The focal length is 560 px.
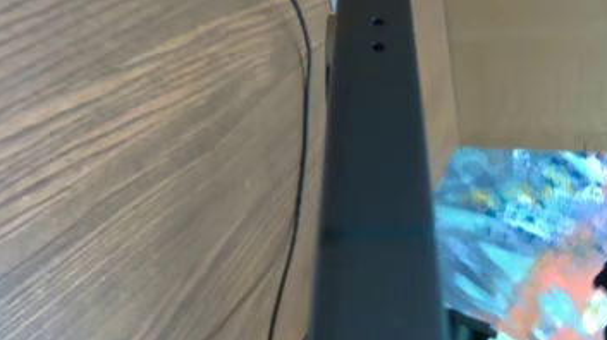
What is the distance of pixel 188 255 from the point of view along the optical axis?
444 mm

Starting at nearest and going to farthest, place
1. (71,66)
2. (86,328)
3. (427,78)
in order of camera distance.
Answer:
(71,66), (86,328), (427,78)

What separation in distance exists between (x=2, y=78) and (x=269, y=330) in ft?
1.08

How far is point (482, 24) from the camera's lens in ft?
3.07

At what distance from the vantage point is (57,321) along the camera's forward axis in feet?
1.16

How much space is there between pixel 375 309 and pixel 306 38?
0.53 metres

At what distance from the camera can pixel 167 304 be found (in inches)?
16.91

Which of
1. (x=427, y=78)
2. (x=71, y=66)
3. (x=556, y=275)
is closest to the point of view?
(x=71, y=66)

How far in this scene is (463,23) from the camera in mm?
951

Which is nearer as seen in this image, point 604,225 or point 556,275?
point 604,225

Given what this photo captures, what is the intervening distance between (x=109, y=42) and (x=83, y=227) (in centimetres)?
11.7

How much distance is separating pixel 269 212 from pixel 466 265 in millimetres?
832

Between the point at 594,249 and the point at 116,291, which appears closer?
the point at 116,291

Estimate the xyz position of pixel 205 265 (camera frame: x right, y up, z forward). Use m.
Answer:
(-0.075, -0.075, 0.461)

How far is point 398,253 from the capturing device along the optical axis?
0.239 feet

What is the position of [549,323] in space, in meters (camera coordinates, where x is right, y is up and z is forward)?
(0.555, -0.348, 1.209)

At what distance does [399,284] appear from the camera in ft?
0.23

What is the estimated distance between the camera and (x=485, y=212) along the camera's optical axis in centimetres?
114.2

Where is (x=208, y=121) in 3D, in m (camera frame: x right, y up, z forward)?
(-0.072, 0.039, 0.455)

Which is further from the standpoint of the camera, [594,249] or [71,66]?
[594,249]

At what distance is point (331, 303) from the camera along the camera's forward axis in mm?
69

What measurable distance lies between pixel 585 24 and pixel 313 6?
531mm

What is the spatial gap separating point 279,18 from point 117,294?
281 mm
